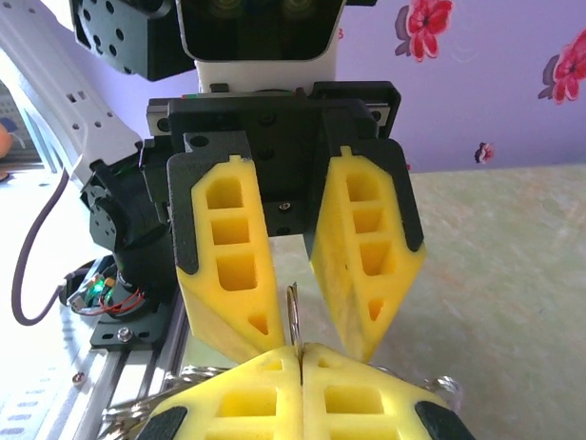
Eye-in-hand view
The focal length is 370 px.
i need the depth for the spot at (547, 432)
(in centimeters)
Around 28 centimeters.
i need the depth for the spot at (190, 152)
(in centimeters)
Around 12 centimeters.
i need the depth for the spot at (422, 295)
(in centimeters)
Around 40 centimeters.
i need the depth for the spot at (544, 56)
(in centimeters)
Around 62 centimeters.
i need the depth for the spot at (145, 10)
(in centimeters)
Around 19 centimeters.
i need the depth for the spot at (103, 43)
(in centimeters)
Around 21 centimeters.
